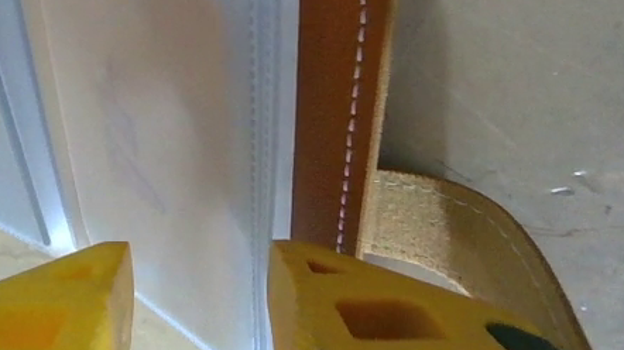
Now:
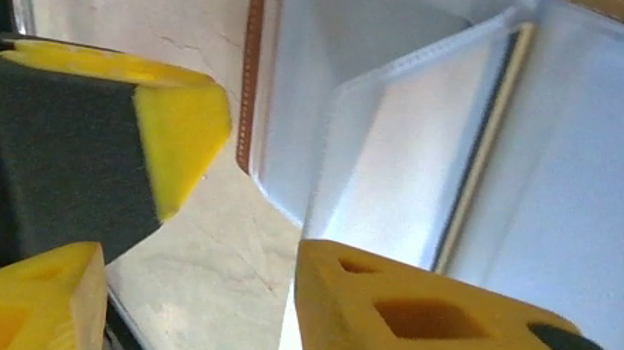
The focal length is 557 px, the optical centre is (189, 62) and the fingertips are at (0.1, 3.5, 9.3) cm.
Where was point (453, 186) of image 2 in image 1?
[29, 116]
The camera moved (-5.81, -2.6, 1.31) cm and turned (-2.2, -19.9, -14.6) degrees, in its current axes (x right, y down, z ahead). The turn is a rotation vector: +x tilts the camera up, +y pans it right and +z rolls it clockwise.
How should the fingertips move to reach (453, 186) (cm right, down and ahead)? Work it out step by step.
Match in image 1: (29, 116)
Lens distortion: small
With the camera's turn undone = (29, 116) rotated by (2.2, 19.9, 14.6) degrees = (219, 77)
Disparity in x = 219 - 453 = -234 px
Pixels from centre = 219 - 189 = 30 px
Depth = (focal length * move right - pixels from centre * move ahead) / disparity = (557 * (-5.81) - 30 * 1.31) / (-234) = (-3236.17 - 39.3) / (-234) = -3275.47 / (-234) = 14.0 cm
Right of the camera = (x - centre x) * depth / focal length = (453 - 189) * 14.0 / 557 = 6.6 cm
Down from the camera = (y - centre y) * depth / focal length = (186 - 62) * 14.0 / 557 = 3.1 cm
From the fingertips = (right, down, depth) - fingertips = (6.6, 3.1, 14.0) - (0.1, 3.5, 9.3) = (6.5, -0.4, 4.7) cm
Between the fingers? no
